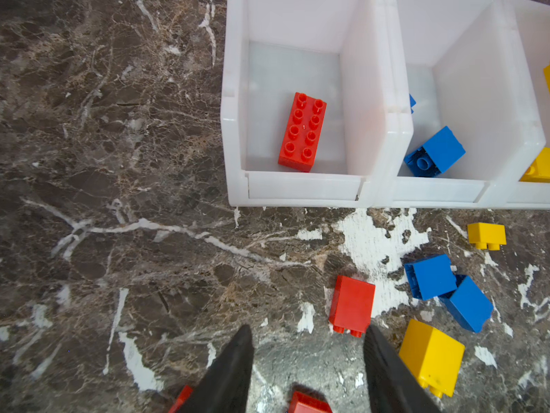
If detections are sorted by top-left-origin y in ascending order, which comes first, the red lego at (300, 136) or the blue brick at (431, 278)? the red lego
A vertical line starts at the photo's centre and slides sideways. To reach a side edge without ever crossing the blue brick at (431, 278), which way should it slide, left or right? left
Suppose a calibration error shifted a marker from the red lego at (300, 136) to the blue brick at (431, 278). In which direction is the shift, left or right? right
